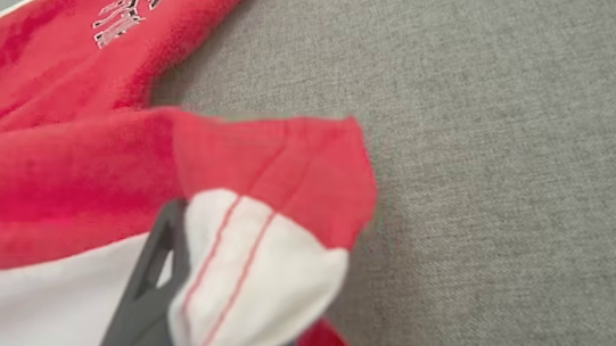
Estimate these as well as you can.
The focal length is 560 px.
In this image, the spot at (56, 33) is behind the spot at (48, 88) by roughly 0.045 m.
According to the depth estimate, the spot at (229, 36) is 0.246 m from the camera.
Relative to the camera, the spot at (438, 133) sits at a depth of 0.180 m.
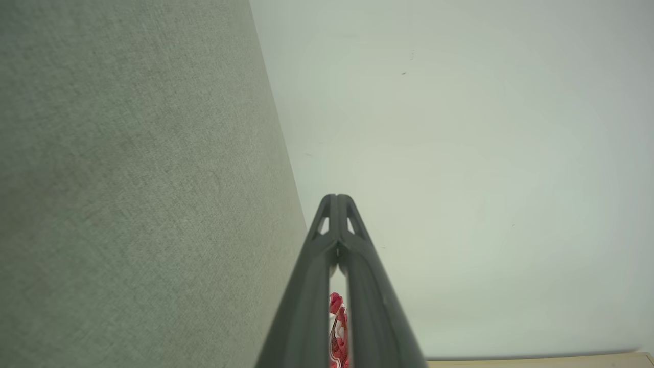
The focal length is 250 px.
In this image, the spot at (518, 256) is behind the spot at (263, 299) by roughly 0.306 m.
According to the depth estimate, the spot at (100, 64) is 0.128 m from the camera.
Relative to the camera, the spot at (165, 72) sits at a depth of 0.173 m.
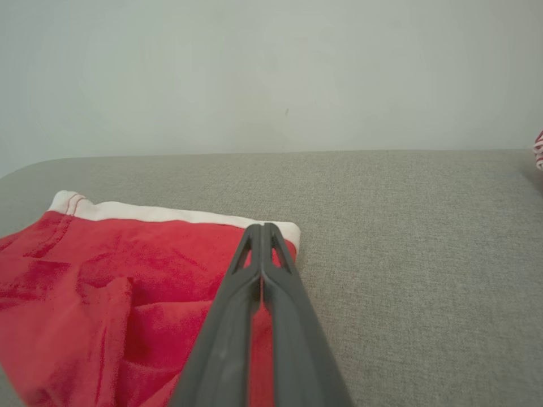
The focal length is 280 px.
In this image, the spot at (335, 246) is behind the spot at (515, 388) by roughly 0.092 m.
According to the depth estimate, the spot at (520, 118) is 0.417 m from the camera.
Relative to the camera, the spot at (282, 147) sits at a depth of 0.557 m.
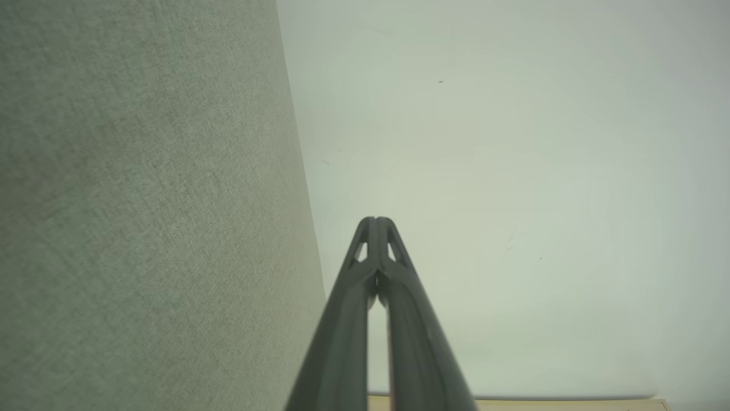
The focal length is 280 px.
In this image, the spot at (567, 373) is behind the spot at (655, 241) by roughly 0.180 m.
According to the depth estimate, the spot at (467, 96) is 0.394 m from the camera.
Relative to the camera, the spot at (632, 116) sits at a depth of 0.390 m.
